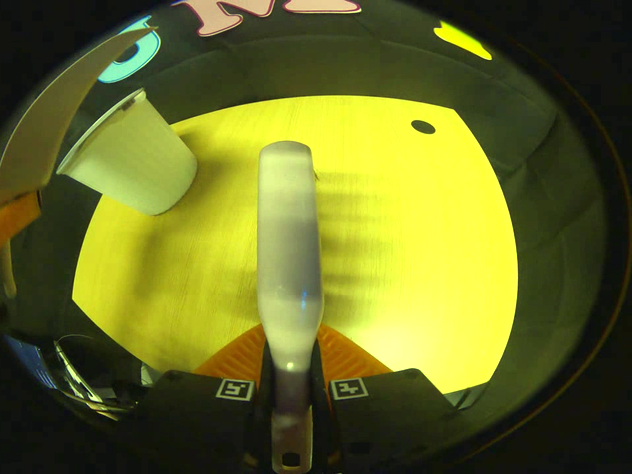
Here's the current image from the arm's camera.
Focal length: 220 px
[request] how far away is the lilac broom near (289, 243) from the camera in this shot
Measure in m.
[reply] 0.102m
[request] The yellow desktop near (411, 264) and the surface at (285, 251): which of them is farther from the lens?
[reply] the yellow desktop near (411, 264)
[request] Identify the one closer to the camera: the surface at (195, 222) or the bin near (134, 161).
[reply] the bin near (134, 161)
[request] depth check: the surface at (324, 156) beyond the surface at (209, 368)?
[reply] yes
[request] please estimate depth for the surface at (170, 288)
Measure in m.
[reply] 0.218m
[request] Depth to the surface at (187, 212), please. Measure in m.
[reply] 0.245m
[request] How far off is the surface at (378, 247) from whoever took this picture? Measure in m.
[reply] 0.215m
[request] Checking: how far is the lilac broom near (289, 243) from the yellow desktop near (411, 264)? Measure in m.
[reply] 0.155m
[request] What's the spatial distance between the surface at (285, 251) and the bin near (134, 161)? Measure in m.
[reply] 0.227m
